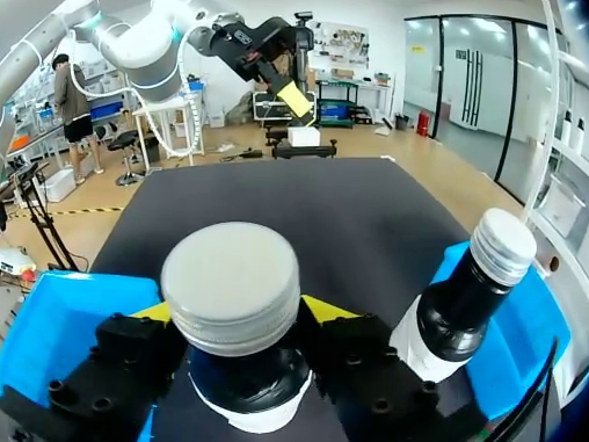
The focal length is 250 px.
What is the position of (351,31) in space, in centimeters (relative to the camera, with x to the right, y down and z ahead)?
(117.2, -326.5, 329.2)

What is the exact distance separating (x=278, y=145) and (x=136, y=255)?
2264 mm

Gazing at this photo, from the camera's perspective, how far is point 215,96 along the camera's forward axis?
3439 mm

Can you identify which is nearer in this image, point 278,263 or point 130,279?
point 278,263

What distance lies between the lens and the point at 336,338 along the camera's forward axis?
7.7 centimetres

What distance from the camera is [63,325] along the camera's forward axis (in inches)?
7.15

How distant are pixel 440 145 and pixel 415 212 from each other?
3.836m

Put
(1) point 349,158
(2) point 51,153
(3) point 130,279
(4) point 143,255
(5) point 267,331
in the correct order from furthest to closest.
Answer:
(2) point 51,153
(1) point 349,158
(4) point 143,255
(3) point 130,279
(5) point 267,331

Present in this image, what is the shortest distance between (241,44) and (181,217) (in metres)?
0.304

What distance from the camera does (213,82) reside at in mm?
3303

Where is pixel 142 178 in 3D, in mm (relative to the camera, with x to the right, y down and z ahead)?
(-1495, -425, 2066)

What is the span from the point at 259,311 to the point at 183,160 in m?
2.773

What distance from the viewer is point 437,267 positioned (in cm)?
33.5

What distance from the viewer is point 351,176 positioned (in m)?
0.562

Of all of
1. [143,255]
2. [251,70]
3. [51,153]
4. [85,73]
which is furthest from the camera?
[51,153]

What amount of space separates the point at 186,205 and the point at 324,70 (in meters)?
4.198

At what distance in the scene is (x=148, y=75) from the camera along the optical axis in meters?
0.306

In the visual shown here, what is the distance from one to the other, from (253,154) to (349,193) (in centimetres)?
224.7

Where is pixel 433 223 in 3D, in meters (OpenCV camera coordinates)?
(0.274, 0.007, 0.427)

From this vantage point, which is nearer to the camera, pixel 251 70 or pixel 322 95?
pixel 251 70

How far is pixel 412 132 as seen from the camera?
3.771m

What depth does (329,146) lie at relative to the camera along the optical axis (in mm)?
2430
